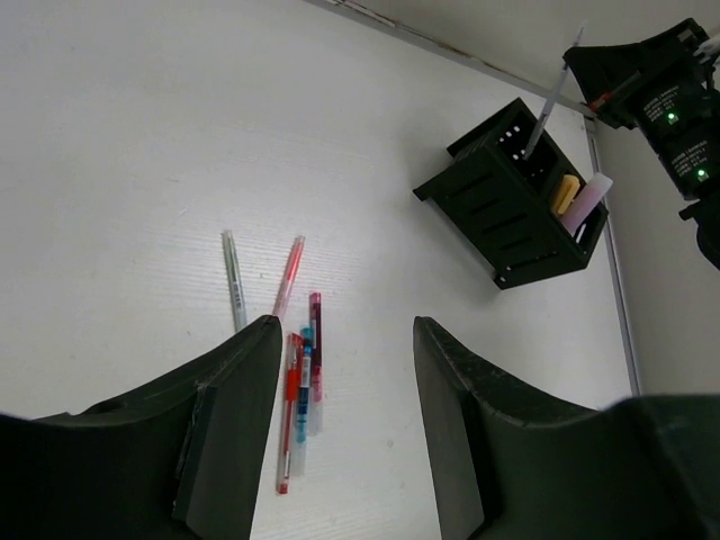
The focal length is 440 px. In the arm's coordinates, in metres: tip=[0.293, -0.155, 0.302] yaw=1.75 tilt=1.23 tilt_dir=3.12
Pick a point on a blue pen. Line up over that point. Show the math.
Blue pen: pixel (304, 396)
Spot straight below the gripper: (198, 376)
Offset right in the image ≈ 0.101 m
Offset up in the image ≈ -0.016 m
Image right, in the arm's axes = (cos(yaw), sin(yaw)) = (cos(1.75), sin(1.75)) = (-0.178, 0.984)
Image up, in the arm's axes = (-sin(yaw), cos(yaw)) = (-0.984, -0.178)
Move = offset right × image right + offset up × image up = 0.101 × (-0.178, 0.984) + (-0.016) × (-0.984, -0.178) = (-0.002, 0.102) m
New position = tip + move = (0.293, -0.155) + (-0.002, 0.102) = (0.291, -0.053) m
Length of the move = √((-0.002)² + 0.102²) = 0.102 m
Lined up already (within 0.02 m)? 0.102 ≥ 0.02, so no
